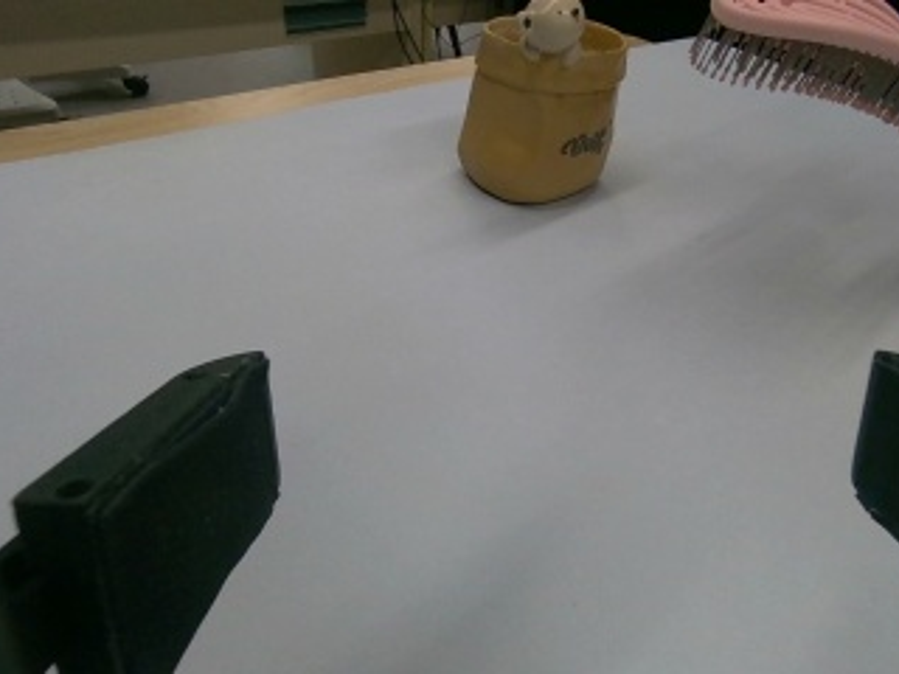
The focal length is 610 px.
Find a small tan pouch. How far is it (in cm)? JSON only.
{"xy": [535, 133], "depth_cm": 29.8}
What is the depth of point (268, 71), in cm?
206.2
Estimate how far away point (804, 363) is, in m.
0.250
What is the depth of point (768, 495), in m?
0.196
